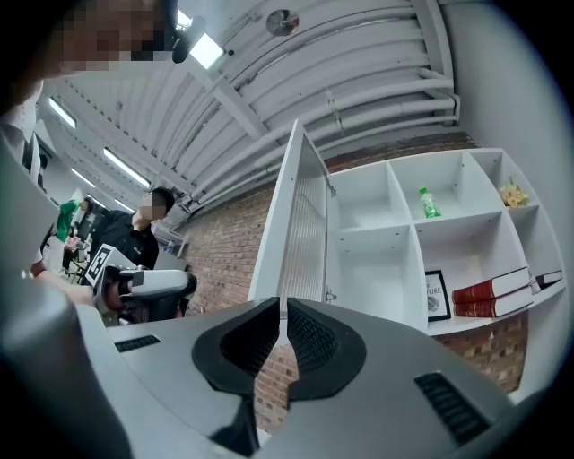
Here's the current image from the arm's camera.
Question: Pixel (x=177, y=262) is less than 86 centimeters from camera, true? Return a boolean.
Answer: false

